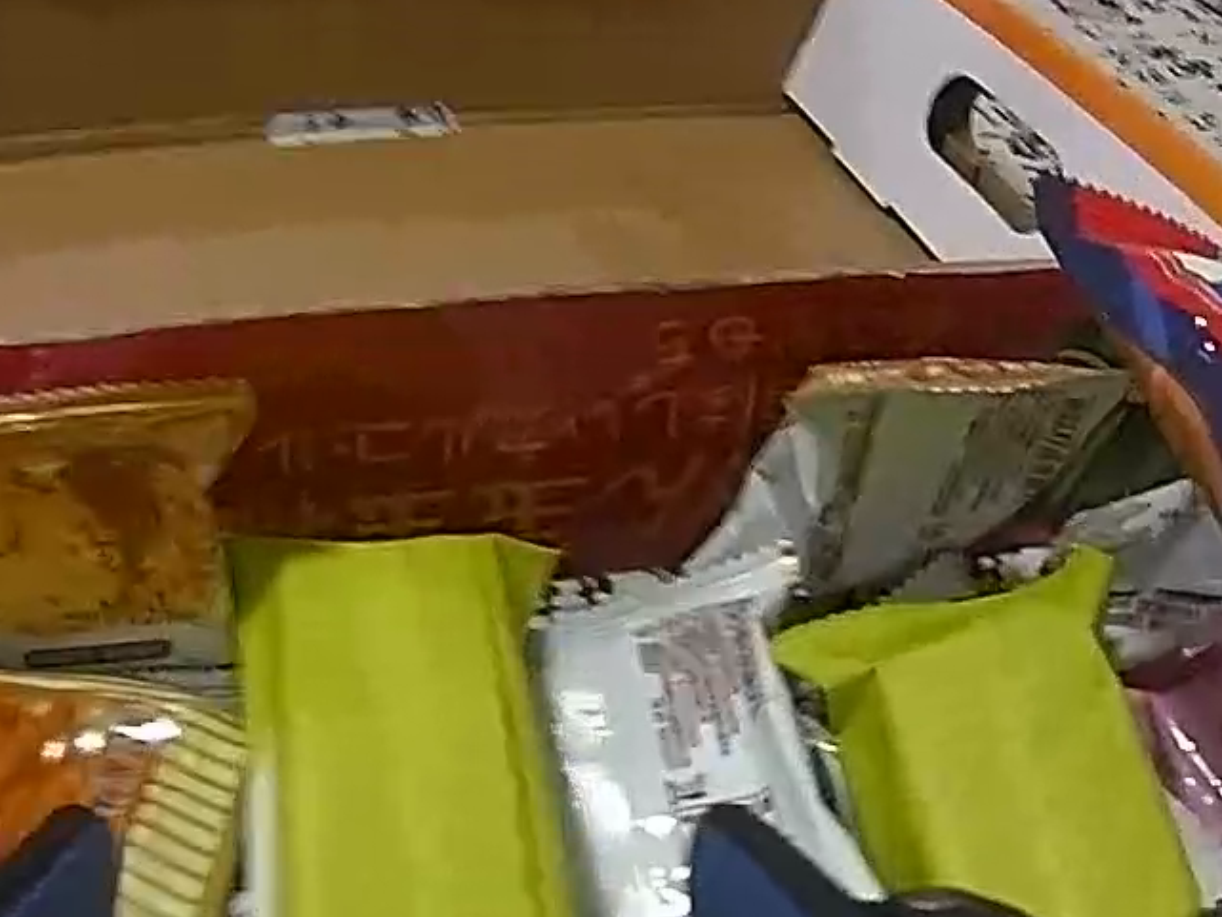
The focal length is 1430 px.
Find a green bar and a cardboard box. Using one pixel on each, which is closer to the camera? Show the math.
Green bar: pixel (408, 856), depth ~ 17.1 cm
Cardboard box: pixel (342, 361), depth ~ 22.0 cm
Comparison: 17.1 < 22.0
Closer to the camera: green bar
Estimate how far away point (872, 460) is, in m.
0.216
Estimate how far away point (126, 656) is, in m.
0.232
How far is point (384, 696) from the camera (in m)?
0.193
